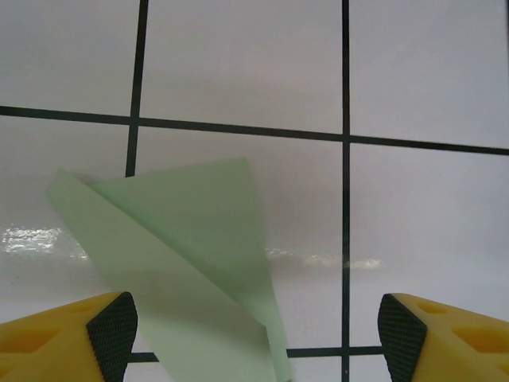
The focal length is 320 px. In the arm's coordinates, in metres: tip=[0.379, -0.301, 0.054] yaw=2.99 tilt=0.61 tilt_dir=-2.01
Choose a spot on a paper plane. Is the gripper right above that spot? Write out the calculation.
Paper plane: pixel (200, 263)
Where the gripper would land: (236, 283)
Gap right in the picture ≈ -0.016 m
Gap up in the picture ≈ 0.009 m
Picture right, in the arm's axes = (cos(yaw), sin(yaw)) = (cos(2.99), sin(2.99)) = (-0.989, 0.151)
Picture up, in the arm's axes = (-sin(yaw), cos(yaw)) = (-0.151, -0.989)
Move = gap right × picture right + gap up × picture up = -0.016 × (-0.989, 0.151) + 0.009 × (-0.151, -0.989) = (0.014, -0.011) m
Target = tip + move = (0.379, -0.301) + (0.014, -0.011) = (0.393, -0.312) m
Distance to move = √(0.014² + (-0.011)²) = 0.018 m
Lined up (within 0.02 m)? 0.018 < 0.02, so yes
